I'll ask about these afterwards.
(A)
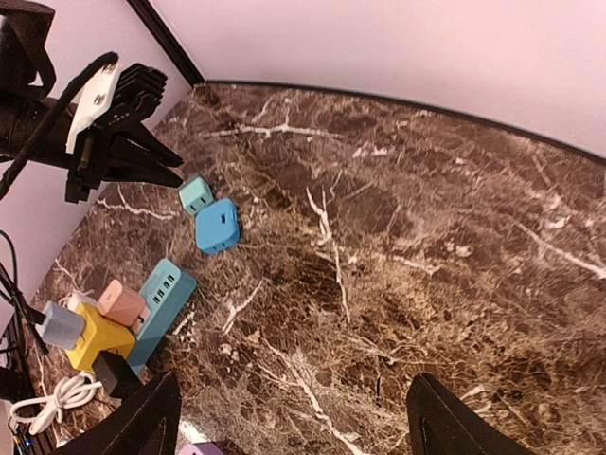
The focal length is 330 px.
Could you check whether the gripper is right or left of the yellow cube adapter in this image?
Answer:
right
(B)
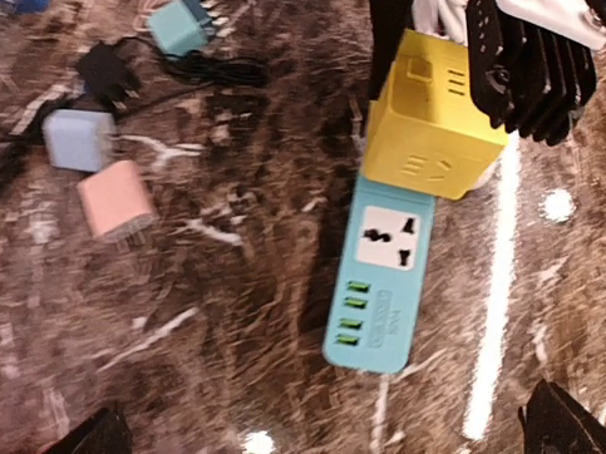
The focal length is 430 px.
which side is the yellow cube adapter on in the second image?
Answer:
right
